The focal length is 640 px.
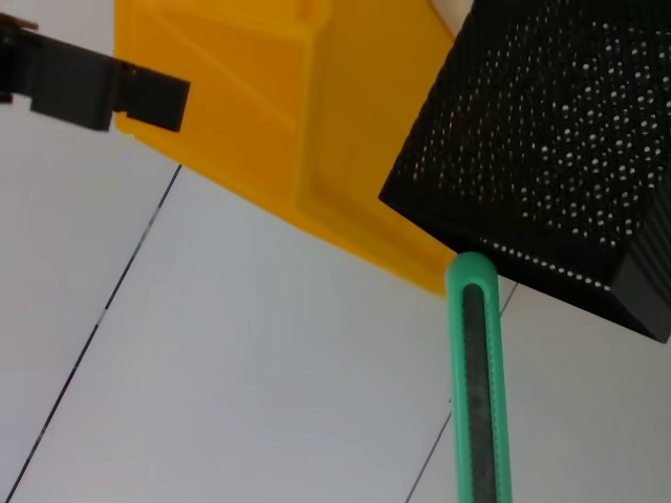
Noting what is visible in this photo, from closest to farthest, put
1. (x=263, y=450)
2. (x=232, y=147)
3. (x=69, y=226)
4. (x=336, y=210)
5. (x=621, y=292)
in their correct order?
(x=621, y=292)
(x=336, y=210)
(x=232, y=147)
(x=263, y=450)
(x=69, y=226)

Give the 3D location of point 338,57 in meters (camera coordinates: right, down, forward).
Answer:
(0.004, -0.079, 0.258)

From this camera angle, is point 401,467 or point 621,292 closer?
point 621,292

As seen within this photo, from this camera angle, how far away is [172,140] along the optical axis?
0.37m

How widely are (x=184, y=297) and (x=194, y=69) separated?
0.34 metres

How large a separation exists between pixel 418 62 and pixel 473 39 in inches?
4.95

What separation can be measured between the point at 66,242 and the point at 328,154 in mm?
461

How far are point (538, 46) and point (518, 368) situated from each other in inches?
12.48

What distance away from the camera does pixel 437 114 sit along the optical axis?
185 millimetres

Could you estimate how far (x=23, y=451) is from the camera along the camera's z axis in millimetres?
698

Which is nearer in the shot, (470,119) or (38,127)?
(470,119)

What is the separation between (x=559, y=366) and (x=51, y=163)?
48.7 cm

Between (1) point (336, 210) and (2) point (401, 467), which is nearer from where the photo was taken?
(1) point (336, 210)

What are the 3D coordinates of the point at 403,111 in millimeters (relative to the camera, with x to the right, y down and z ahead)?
(37, -70, 312)

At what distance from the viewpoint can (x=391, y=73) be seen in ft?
0.96

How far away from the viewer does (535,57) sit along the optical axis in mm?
172

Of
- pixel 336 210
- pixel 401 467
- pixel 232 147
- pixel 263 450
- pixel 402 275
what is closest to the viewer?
pixel 336 210

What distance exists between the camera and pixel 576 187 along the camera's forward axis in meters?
0.15

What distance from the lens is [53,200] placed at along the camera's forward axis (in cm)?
63.1

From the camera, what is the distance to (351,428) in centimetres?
50.5

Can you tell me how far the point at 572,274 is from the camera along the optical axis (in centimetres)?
15.0

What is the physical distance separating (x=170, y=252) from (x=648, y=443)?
1.572ft

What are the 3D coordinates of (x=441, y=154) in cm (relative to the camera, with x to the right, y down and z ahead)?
(3.2, -2.8, 18.0)
